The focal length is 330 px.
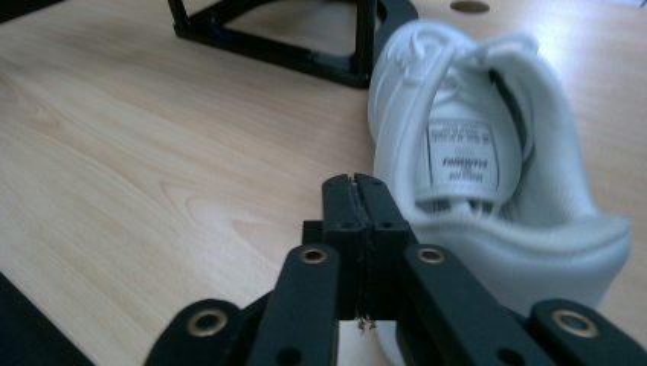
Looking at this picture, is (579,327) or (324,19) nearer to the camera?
(579,327)

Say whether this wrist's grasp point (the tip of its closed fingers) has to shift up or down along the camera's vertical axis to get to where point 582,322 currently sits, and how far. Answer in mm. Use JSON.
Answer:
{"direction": "down", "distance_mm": 17}

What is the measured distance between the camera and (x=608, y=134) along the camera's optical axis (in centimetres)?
26.2

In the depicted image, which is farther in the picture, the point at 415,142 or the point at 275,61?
the point at 275,61

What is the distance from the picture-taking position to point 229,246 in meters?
0.21

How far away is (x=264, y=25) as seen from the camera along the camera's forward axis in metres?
0.42

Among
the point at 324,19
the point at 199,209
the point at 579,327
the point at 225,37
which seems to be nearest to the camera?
the point at 579,327

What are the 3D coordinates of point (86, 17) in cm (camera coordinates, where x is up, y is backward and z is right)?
(23.2, -46.3, -33.3)

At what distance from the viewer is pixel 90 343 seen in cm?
17.5

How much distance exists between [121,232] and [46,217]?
6.1 centimetres

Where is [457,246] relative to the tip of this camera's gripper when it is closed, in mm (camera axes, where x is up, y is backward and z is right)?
(-15, -2, 37)

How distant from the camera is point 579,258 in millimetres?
101

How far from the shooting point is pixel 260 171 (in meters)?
0.25

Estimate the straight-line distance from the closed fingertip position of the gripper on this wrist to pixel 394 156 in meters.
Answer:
0.06

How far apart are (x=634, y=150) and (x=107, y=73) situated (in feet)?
1.61

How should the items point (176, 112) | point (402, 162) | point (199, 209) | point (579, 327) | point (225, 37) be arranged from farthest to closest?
point (225, 37)
point (176, 112)
point (199, 209)
point (402, 162)
point (579, 327)

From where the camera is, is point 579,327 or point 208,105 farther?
point 208,105

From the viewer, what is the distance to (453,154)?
17.2 centimetres

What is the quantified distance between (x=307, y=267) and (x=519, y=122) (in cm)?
16.0

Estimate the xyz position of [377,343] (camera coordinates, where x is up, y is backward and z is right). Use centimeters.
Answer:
(-8.3, -17.0, 2.8)

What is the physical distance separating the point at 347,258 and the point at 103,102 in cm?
34.2

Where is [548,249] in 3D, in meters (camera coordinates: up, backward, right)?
(-0.021, -0.103, 0.070)

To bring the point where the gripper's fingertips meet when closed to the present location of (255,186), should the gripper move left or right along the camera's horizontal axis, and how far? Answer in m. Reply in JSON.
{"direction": "left", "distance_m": 0.058}

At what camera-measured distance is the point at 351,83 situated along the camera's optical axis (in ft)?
1.04

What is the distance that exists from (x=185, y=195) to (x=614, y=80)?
1.292 ft

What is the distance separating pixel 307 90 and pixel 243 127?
2.96 inches

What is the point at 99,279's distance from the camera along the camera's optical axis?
7.82 inches
